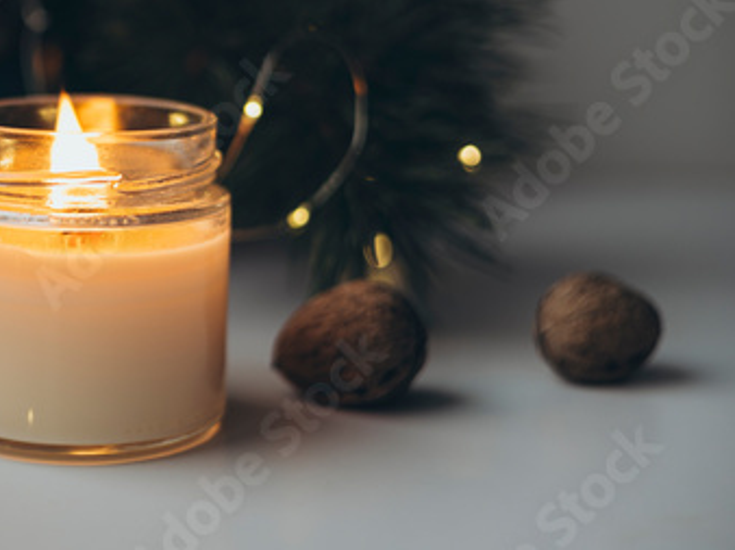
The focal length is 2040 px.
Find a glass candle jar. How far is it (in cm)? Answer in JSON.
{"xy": [81, 279], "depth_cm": 46.6}
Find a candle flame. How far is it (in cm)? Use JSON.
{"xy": [72, 142], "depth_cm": 47.3}
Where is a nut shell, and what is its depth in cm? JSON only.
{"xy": [353, 344], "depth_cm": 50.3}
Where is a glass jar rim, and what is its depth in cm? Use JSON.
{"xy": [77, 98], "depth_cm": 51.8}
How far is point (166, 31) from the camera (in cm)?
61.3
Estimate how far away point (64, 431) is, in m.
0.472
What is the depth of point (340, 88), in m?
0.592
